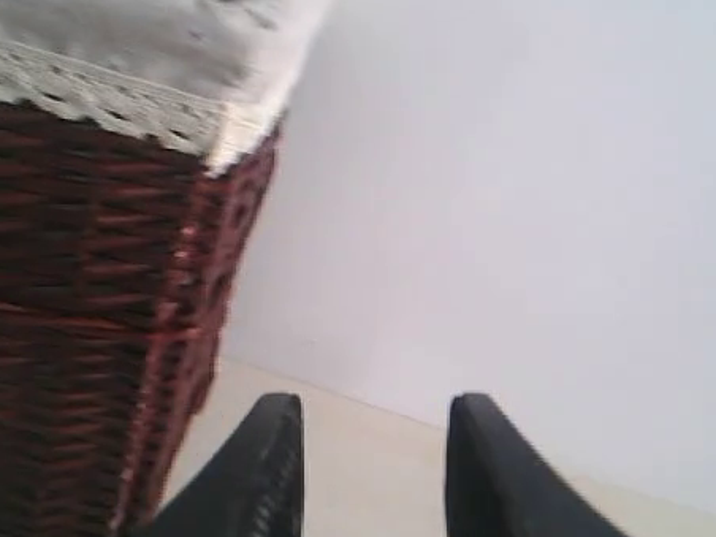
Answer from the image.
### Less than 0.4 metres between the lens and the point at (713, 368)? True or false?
False.

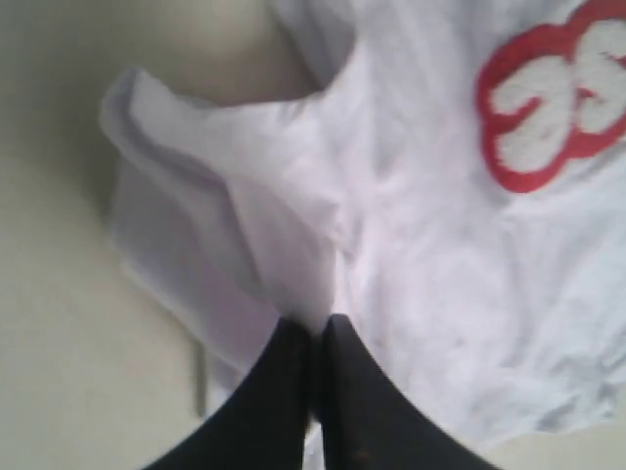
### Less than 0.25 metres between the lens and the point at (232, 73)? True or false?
True.

